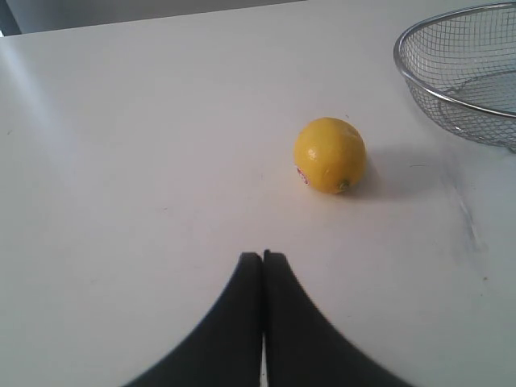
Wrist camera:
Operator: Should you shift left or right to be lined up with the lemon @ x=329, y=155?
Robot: Right.
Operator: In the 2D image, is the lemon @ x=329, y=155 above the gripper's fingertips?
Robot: Yes.
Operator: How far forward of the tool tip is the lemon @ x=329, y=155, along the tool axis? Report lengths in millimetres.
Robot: Around 175 millimeters.
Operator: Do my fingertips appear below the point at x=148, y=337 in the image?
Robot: No.
